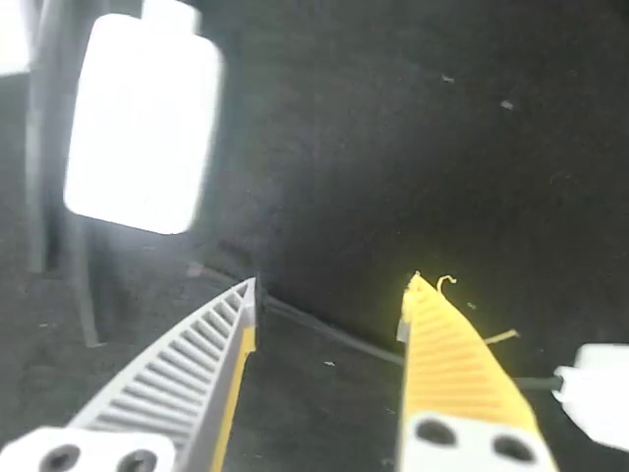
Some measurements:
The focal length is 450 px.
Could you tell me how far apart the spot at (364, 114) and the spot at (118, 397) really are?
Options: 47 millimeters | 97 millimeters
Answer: 97 millimeters
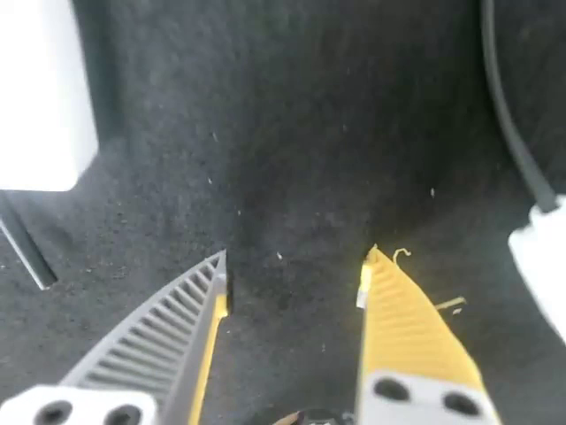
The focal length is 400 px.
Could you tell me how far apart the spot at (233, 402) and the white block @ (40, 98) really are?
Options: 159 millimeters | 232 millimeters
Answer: 159 millimeters
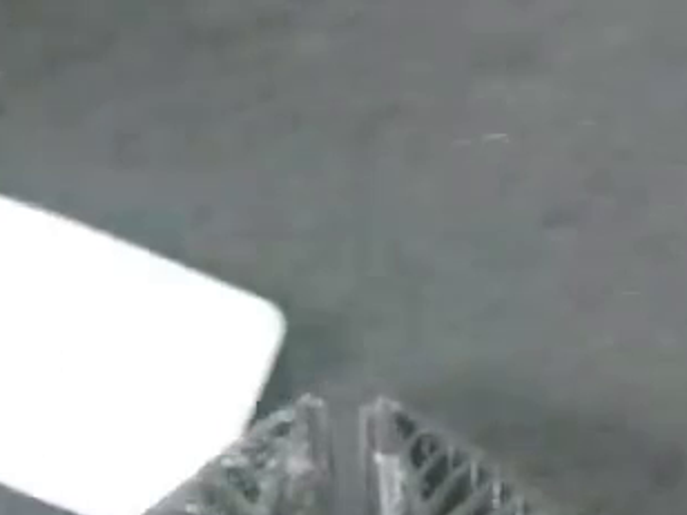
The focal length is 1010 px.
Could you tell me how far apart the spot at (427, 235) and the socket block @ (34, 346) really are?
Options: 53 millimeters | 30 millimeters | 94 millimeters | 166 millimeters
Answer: 53 millimeters
